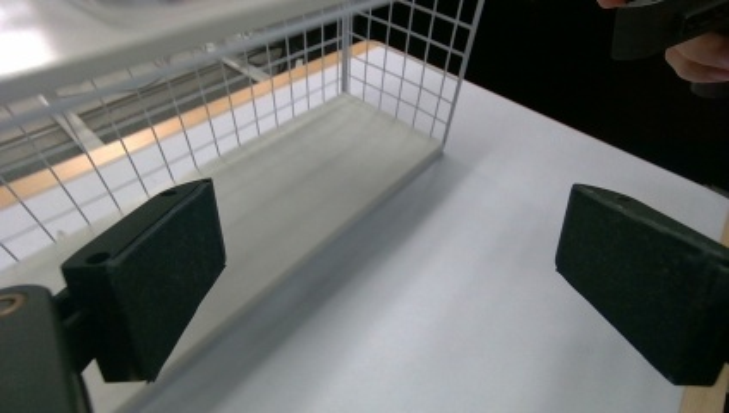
How do the spot at x=300, y=386 and the spot at x=341, y=233 compare, which is closer to the camera?
(A) the spot at x=300, y=386 (B) the spot at x=341, y=233
-> A
Tell me which of the spot at x=389, y=55 and the spot at x=159, y=224 sits nearer to the lens.
(A) the spot at x=389, y=55 (B) the spot at x=159, y=224
-> B
Is it the case that the spot at x=339, y=305 is closer to the camera than the spot at x=121, y=110?
(A) Yes (B) No
-> A
Is the gap between the camera and the spot at x=623, y=250 smaller than 100 mm?
(A) Yes (B) No
-> A
Can you estimate how far the spot at x=341, y=233 is from the spot at x=300, y=386?
(A) 129 mm (B) 260 mm
-> A
